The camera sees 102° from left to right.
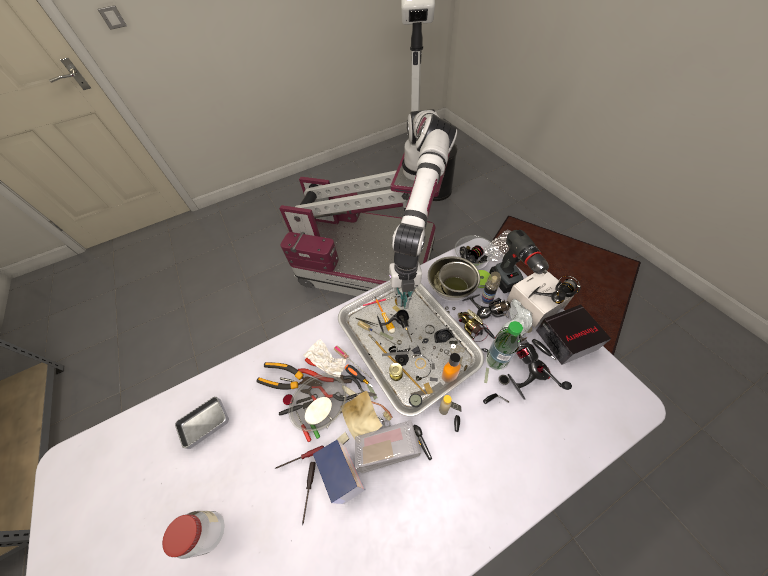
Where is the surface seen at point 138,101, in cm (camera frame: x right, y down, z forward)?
(-151.4, -115.0, 193.5)

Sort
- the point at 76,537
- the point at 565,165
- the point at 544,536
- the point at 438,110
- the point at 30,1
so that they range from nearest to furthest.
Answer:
1. the point at 76,537
2. the point at 544,536
3. the point at 30,1
4. the point at 565,165
5. the point at 438,110

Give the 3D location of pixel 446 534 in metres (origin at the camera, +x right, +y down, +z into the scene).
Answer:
(0.139, 0.547, 0.696)

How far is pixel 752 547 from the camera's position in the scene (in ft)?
3.915

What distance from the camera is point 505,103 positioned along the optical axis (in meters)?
2.434

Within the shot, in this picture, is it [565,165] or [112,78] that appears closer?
[112,78]

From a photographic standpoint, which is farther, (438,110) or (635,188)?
(438,110)

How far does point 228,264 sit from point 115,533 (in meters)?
1.705

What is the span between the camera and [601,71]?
1.769 meters

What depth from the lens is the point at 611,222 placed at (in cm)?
208.9

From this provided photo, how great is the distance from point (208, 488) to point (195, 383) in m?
0.294

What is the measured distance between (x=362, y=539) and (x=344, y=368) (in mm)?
403

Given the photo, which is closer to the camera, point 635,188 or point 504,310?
point 504,310

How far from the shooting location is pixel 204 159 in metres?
2.345

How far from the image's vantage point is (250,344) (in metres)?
1.829

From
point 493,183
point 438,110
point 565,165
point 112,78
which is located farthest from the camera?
point 438,110

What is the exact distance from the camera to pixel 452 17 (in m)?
2.508

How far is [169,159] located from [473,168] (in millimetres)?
2320

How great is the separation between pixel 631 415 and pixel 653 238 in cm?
162.2

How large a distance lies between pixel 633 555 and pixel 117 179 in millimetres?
3452

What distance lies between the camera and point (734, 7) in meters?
1.262

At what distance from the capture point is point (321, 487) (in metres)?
0.763

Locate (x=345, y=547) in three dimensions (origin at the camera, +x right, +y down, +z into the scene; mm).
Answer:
(-85, 575, 695)
